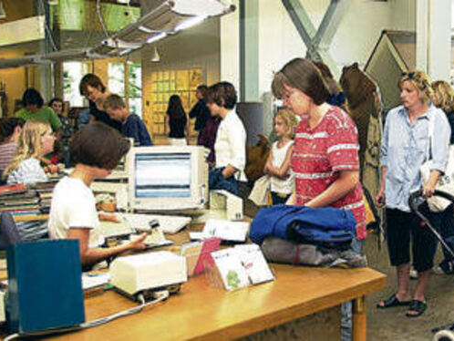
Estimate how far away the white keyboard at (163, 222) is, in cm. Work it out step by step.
Opposite edges: (122, 219), (190, 222)
True size ≈ 34.3 cm
Apparent size = √((190 − 122)² + (222 − 219)²) = 68 px
Focal length ≈ 620 px
Distance = focal length × true size / apparent size = 620 × 34.3 / 68 = 312.7 cm
